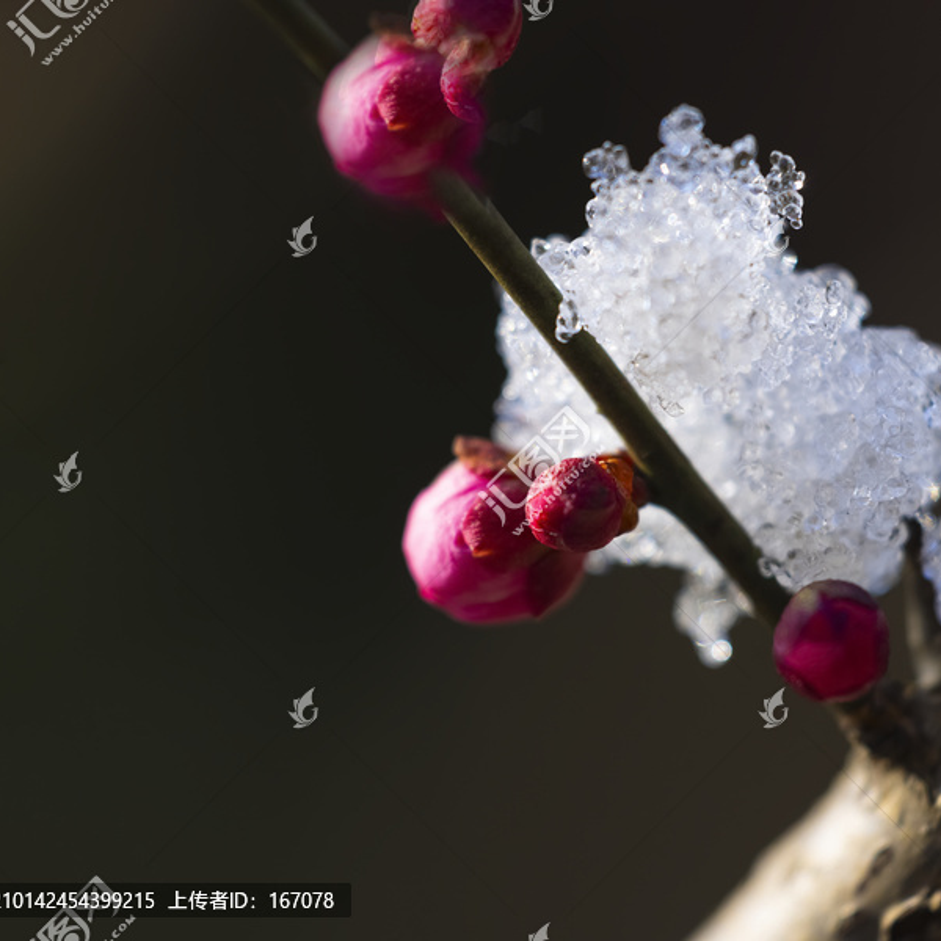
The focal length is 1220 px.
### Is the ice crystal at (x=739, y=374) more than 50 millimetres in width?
No

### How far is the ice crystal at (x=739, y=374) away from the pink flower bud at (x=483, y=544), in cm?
About 1.4 centimetres.

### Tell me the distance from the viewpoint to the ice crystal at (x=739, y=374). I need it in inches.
2.2 inches or so.

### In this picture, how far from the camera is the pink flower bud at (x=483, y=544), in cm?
5.1 centimetres or so.

